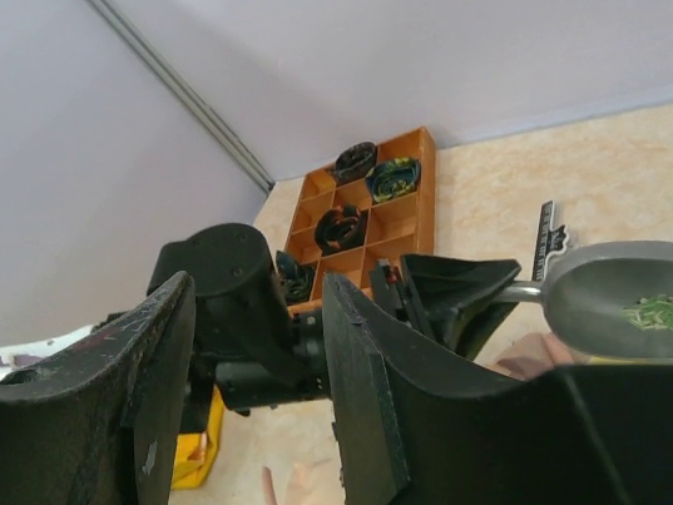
Along the tool axis, the grey metal scoop sits beyond the tool tip by 8.1 centimeters.
Measured left/right from the fingertips, the grey metal scoop sits 20.4 centimeters to the right.
